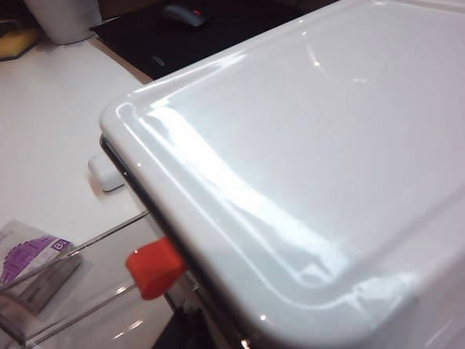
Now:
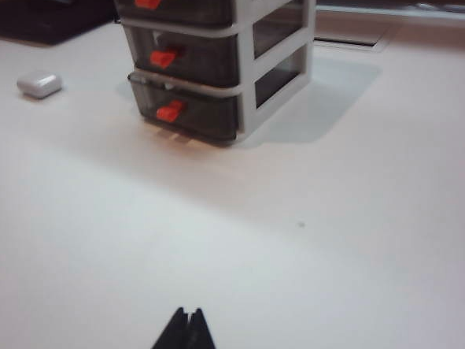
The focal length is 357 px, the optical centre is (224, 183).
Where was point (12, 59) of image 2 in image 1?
hidden
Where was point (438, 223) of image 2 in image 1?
out of view
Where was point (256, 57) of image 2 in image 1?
out of view
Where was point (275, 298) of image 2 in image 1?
out of view
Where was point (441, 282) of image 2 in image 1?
out of view
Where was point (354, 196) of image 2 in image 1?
out of view
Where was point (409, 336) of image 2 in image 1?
out of view
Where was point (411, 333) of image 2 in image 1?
out of view
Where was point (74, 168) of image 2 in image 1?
out of view
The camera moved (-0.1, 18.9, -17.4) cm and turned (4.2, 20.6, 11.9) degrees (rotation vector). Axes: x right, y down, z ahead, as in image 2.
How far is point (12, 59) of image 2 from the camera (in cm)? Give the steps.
Match in image 1: hidden, so can't triangulate
Depth by eye ≈ 59.8 cm
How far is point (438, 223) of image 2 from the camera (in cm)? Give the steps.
Match in image 1: out of view, so can't triangulate
Depth by eye ≈ 25.0 cm
